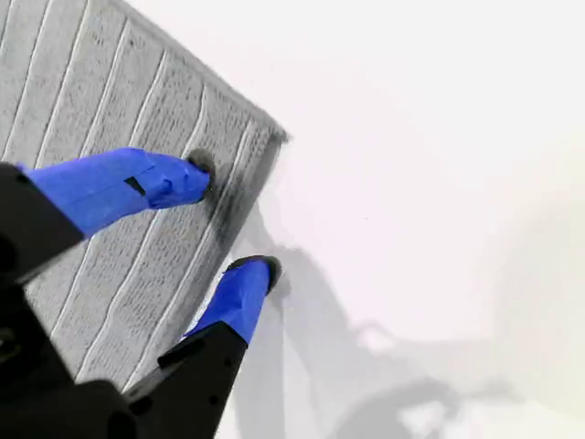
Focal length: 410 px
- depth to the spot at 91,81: 18 cm.
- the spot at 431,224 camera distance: 14 cm.
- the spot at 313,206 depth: 15 cm.
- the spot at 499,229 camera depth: 13 cm.
